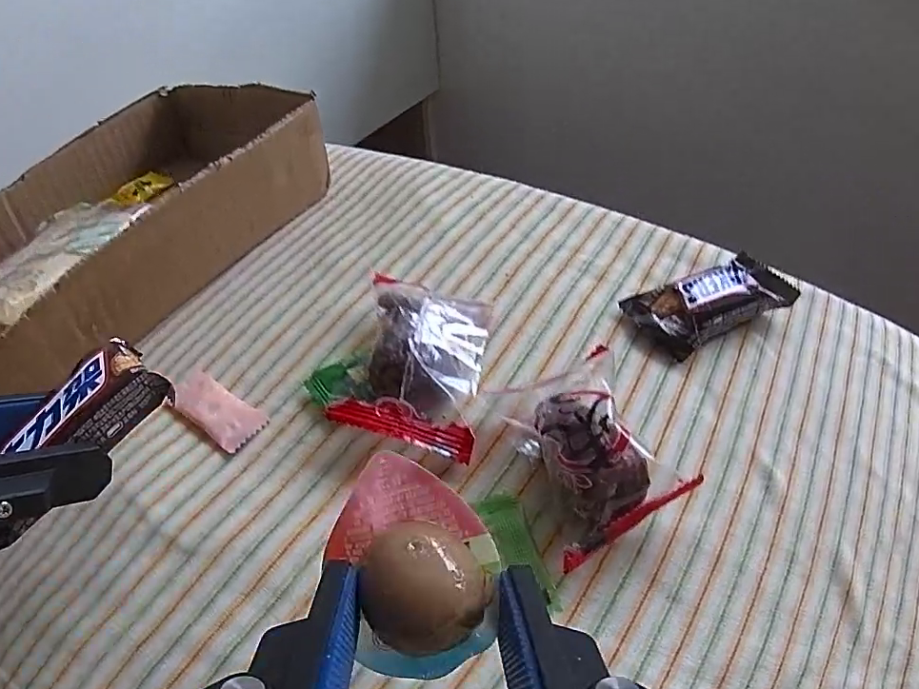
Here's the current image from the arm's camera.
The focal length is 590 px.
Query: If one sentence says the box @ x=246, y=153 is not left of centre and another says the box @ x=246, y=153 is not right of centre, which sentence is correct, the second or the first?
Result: the second
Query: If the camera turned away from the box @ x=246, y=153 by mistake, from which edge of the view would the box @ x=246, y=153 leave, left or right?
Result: left
